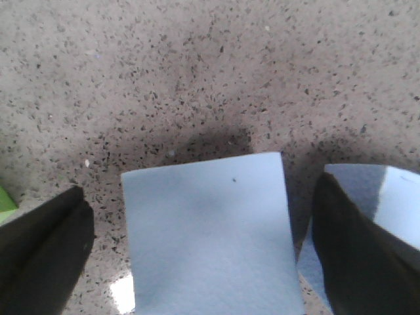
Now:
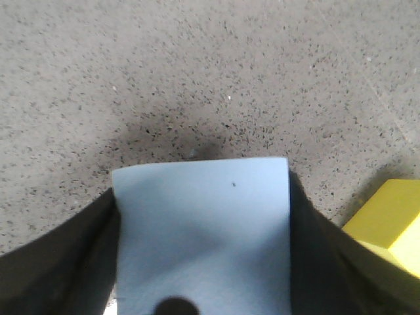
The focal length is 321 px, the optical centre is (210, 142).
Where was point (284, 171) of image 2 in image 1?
moved
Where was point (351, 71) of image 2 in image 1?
out of view
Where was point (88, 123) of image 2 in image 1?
[232, 71]
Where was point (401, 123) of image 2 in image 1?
out of view
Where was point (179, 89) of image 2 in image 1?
[357, 39]
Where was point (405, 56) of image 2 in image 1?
out of view
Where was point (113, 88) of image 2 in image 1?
[269, 27]
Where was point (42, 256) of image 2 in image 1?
on the gripper
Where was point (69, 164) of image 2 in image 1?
[202, 121]
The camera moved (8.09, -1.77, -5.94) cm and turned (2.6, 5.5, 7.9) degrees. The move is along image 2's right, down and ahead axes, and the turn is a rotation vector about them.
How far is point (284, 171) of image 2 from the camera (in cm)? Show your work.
In image 1: it moved, so can't triangulate
Estimated depth: about 10.6 cm
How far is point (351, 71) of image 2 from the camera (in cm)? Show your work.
In image 1: out of view, so can't triangulate
Estimated depth: about 26.6 cm
